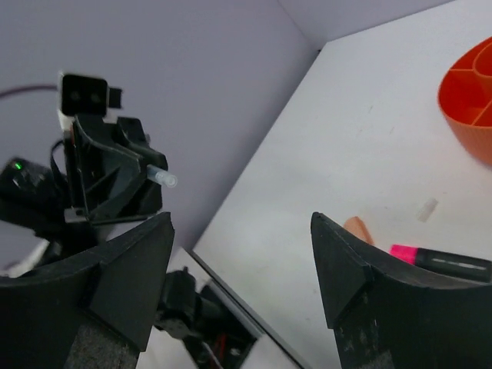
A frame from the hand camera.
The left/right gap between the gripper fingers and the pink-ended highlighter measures 8.7 in to the right.
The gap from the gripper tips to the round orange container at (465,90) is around 14.4 in.
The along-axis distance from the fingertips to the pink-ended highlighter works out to 2.4 in.
